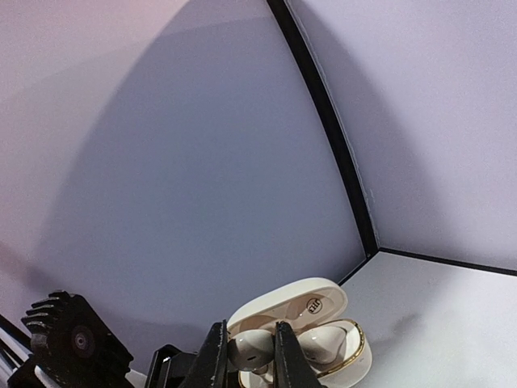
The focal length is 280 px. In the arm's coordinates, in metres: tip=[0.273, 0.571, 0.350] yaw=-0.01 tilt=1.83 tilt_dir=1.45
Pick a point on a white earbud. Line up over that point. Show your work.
White earbud: at (324, 343)
Going straight down, the gripper lands: below the picture
Error right in the picture ~ 0.024 m
Error up in the picture ~ 0.013 m
Picture right, in the arm's axes = (cos(yaw), sin(yaw)) = (cos(-0.01), sin(-0.01)) = (1.000, -0.010)
Picture up, in the arm's axes = (-sin(yaw), cos(yaw)) = (0.010, 1.000)
Move = error right * picture right + error up * picture up = 0.024 * (1.000, -0.010) + 0.013 * (0.010, 1.000) = (0.024, 0.013) m
Goal = tip + move = (0.273, 0.571) + (0.024, 0.013) = (0.297, 0.584) m
Distance to move = sqrt(0.024**2 + 0.013**2) = 0.027 m
Lined up before moving (within 0.02 m)? 0.027 >= 0.02, so no
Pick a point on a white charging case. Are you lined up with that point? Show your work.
White charging case: at (309, 303)
Going straight down, the gripper lands: below the picture
Error right in the picture ~ 0.024 m
Error up in the picture ~ 0.020 m
Picture right, in the arm's axes = (cos(yaw), sin(yaw)) = (cos(-0.01), sin(-0.01)) = (1.000, -0.010)
Picture up, in the arm's axes = (-sin(yaw), cos(yaw)) = (0.010, 1.000)
Move = error right * picture right + error up * picture up = 0.024 * (1.000, -0.010) + 0.020 * (0.010, 1.000) = (0.024, 0.020) m
Goal = tip + move = (0.273, 0.571) + (0.024, 0.020) = (0.297, 0.591) m
Distance to move = sqrt(0.024**2 + 0.020**2) = 0.031 m
Lined up (within 0.02 m)? 0.031 >= 0.02, so no
